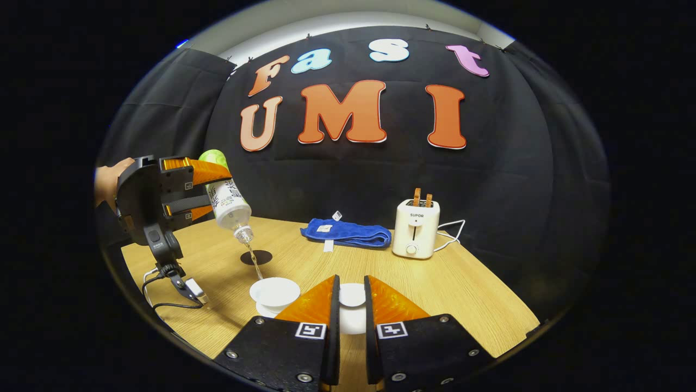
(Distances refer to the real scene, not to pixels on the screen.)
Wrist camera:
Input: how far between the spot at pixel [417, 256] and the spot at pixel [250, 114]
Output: ~38.8 in
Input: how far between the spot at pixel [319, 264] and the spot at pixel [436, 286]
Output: ~11.2 in
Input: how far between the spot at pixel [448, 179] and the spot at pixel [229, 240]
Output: ~32.0 in
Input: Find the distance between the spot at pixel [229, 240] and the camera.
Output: ~19.6 in
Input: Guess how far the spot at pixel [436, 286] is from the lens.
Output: ~11.2 in
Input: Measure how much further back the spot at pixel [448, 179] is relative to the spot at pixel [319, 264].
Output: ~4.7 in
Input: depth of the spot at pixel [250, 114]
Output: ~26.5 in
